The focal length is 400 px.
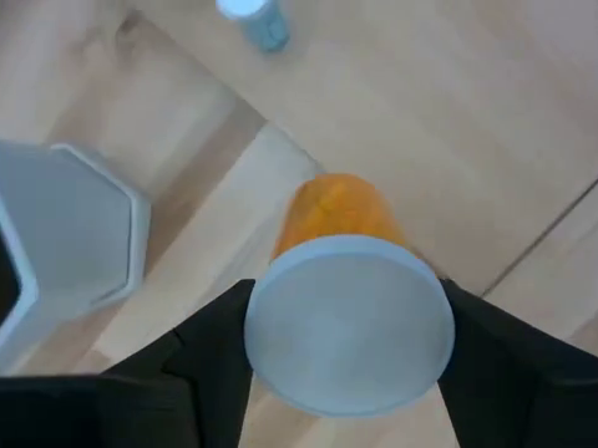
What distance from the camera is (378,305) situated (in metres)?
0.082

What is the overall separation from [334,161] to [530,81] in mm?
119

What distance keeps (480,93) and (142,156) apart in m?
0.238

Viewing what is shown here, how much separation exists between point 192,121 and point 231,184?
2.18 inches

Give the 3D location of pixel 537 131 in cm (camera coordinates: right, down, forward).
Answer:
(13.6, -5.3, 22.9)

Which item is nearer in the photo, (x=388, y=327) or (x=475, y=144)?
(x=388, y=327)

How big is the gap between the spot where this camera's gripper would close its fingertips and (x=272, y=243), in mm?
196

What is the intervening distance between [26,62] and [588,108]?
389mm

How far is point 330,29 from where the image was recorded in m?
0.239

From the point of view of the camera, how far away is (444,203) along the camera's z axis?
0.789ft

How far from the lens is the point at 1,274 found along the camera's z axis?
19.3 centimetres

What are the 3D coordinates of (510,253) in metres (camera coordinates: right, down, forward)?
(0.125, 0.017, 0.238)

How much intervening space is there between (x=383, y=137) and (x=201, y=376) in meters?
0.204

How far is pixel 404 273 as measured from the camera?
0.080 meters

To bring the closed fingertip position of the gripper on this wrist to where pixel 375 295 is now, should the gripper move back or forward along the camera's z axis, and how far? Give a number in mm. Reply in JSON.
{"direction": "back", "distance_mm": 28}

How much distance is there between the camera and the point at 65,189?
8.83 inches

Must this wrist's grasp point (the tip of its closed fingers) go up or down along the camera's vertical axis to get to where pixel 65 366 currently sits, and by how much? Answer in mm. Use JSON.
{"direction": "down", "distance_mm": 100}

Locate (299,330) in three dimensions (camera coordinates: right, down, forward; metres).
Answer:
(0.000, 0.023, 0.085)

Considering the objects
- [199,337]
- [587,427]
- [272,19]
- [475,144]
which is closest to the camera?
[587,427]

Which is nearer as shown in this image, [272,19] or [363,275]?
[363,275]

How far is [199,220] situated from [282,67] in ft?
0.424

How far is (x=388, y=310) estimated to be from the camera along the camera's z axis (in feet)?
0.271

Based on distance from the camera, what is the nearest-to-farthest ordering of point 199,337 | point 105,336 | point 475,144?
point 199,337
point 475,144
point 105,336

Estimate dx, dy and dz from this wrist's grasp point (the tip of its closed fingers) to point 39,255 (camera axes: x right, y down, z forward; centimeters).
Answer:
(-13.2, -0.5, 7.9)

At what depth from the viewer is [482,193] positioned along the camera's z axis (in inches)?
9.33

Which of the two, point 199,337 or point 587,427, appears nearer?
point 587,427

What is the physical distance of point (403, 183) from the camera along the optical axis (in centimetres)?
24.3
